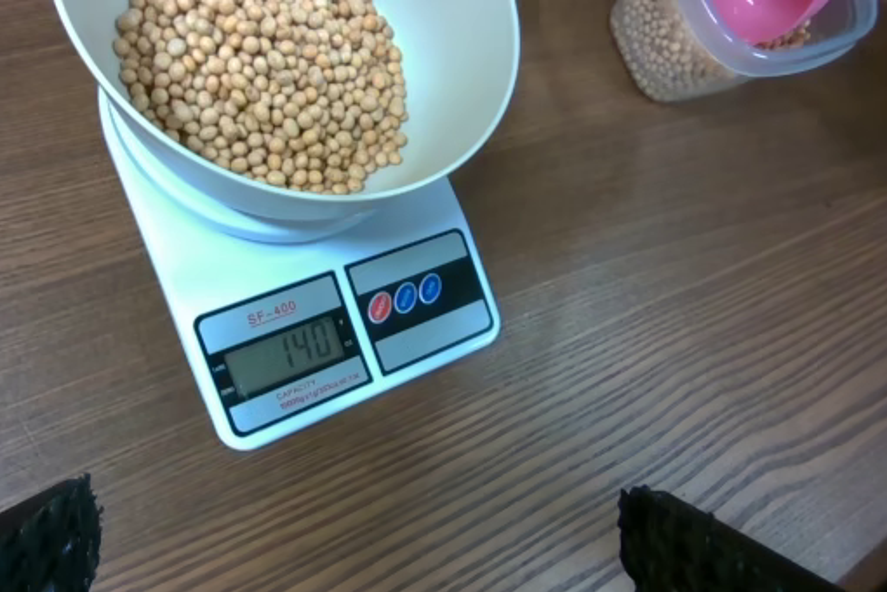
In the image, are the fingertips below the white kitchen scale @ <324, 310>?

yes

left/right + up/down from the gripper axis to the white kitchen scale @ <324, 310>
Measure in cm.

2.3 cm to the left; 4.1 cm down

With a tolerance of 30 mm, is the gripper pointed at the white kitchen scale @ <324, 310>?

no

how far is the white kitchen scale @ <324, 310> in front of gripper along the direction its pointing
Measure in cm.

16.5 cm

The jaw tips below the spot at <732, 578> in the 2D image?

no

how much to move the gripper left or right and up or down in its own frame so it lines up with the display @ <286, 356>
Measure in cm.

3.9 cm to the left; 5.6 cm down

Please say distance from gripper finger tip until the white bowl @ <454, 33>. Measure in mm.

226 mm

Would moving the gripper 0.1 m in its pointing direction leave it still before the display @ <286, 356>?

yes

